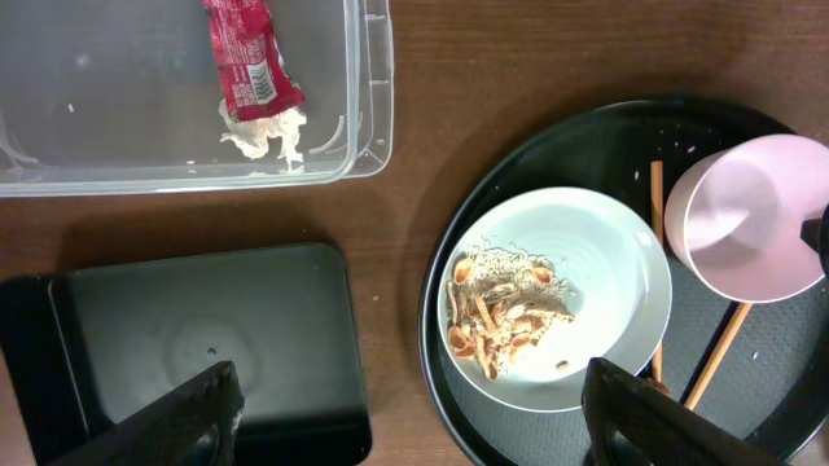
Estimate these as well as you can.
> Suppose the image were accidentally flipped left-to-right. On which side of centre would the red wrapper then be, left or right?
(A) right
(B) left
(A) right
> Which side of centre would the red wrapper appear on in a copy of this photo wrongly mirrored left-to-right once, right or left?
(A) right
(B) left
(A) right
